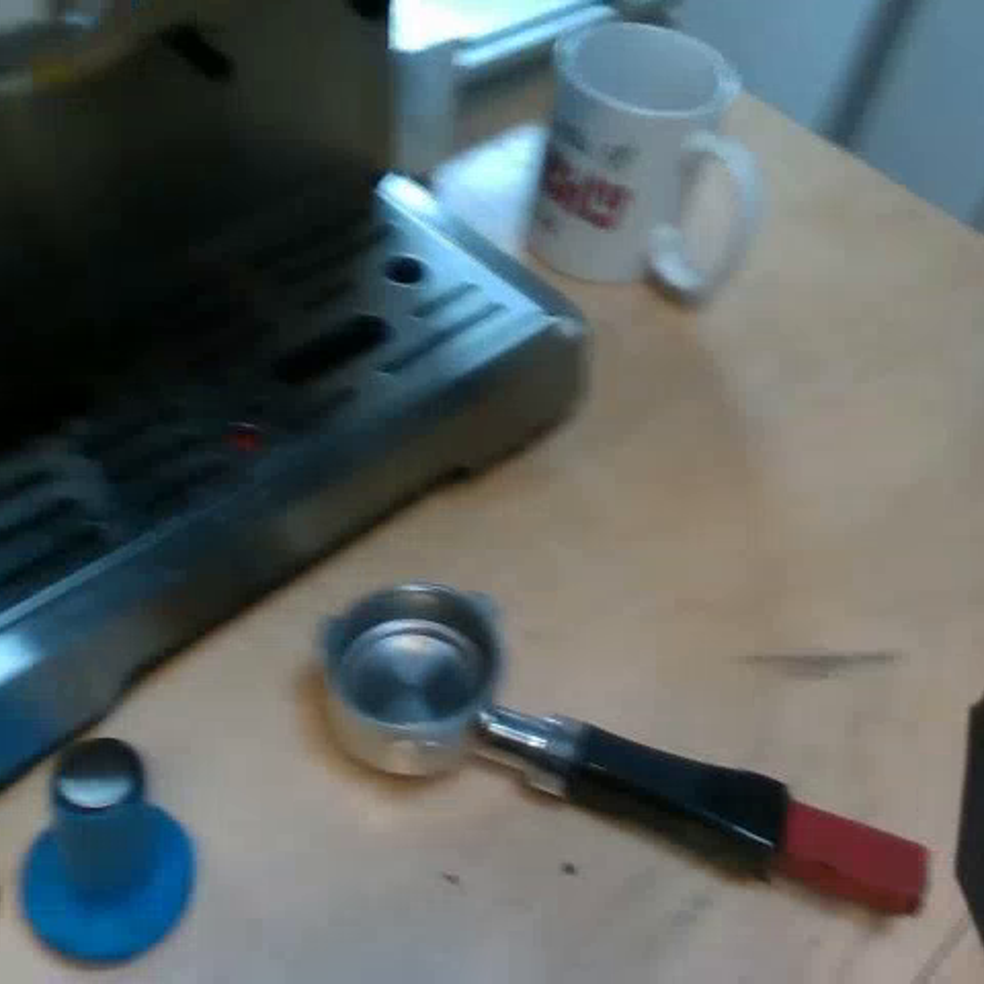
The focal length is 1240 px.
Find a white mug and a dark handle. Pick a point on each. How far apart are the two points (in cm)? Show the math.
White mug: pixel (601, 138), depth ≈ 56.0 cm
Dark handle: pixel (724, 810), depth ≈ 40.1 cm
Difference across the image ≈ 26.6 cm
Depth difference = 56.0 − 40.1 = 15.9 cm
Total distance = √(difference across the image² + depth difference²) = √(26.6² + 15.9²) = 31.0 cm
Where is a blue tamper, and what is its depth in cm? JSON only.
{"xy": [109, 872], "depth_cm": 34.8}
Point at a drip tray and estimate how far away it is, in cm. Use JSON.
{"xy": [19, 531], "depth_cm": 39.6}
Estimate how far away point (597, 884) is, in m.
0.406
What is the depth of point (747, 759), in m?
0.446
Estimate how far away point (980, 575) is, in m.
0.523
